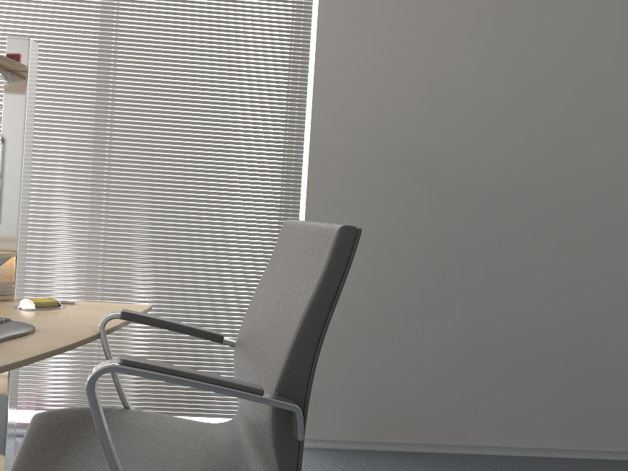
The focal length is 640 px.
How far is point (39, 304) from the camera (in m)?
1.929
